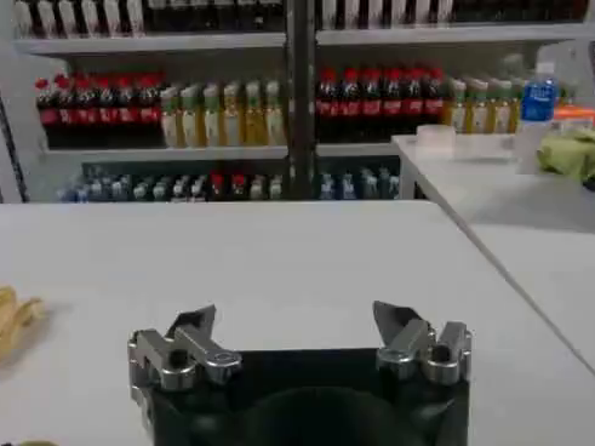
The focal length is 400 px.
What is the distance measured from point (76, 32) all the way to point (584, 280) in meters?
1.517

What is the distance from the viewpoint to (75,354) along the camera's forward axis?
330 millimetres

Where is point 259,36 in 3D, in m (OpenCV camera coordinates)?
(-0.122, -0.596, 1.293)

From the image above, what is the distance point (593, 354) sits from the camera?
32.7 cm

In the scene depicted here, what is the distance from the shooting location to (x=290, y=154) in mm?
1331

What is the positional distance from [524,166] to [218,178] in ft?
3.166

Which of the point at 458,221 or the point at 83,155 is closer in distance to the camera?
the point at 458,221

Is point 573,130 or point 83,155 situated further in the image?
point 83,155

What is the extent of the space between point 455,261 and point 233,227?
11.76 inches

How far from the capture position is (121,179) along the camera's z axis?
1.509 m

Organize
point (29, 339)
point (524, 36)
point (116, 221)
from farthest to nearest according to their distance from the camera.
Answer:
point (524, 36)
point (116, 221)
point (29, 339)

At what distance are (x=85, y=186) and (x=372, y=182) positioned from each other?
1081mm

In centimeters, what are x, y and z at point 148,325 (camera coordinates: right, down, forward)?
(-13.9, 9.5, 36.7)

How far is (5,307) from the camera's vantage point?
0.344 metres

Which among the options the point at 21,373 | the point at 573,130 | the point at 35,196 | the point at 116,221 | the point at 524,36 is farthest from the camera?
the point at 35,196

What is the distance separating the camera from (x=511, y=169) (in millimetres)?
860

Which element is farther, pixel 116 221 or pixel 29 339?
pixel 116 221

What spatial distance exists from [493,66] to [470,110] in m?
0.410

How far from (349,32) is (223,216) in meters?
0.934

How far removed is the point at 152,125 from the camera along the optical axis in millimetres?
1395

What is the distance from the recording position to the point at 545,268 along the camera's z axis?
462 mm

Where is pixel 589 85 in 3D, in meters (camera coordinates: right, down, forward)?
(0.980, -0.461, 1.369)

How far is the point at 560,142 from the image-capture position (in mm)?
819
